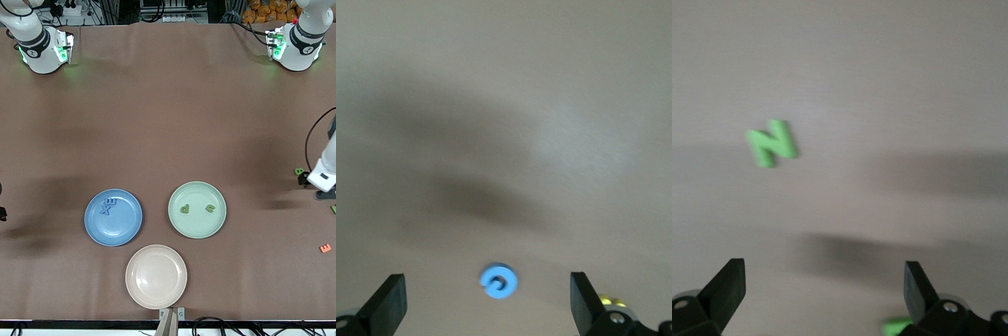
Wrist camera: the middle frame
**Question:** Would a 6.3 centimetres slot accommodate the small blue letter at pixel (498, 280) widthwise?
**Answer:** Yes.

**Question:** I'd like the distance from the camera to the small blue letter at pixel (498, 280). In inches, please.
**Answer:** 10.2 inches.

